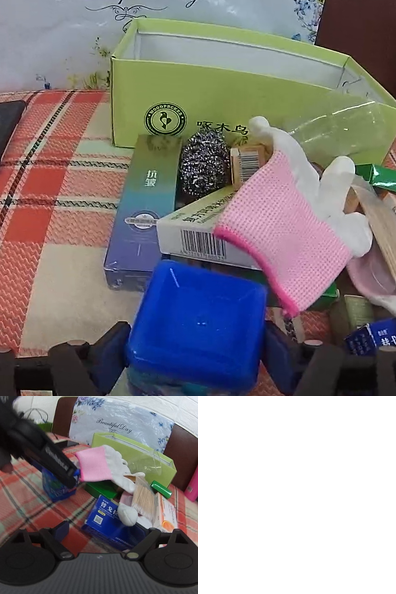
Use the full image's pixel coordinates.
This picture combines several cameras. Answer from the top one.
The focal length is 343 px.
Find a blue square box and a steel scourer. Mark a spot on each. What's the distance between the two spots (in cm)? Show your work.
Blue square box: pixel (198, 315), depth ≈ 14.0 cm
Steel scourer: pixel (203, 158), depth ≈ 25.0 cm
Gap across the image ≈ 9.4 cm
Depth gap = 25.0 - 14.0 = 11.0 cm
Straight-line distance = √(gap across the image² + depth gap²) = √(9.4² + 11.0²) = 14.5 cm
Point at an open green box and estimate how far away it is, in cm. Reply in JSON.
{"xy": [245, 85], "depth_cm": 25.4}
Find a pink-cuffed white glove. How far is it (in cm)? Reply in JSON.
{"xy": [281, 233], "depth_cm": 15.6}
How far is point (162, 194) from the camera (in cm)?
23.4
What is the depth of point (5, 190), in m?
0.248
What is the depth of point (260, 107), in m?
0.270
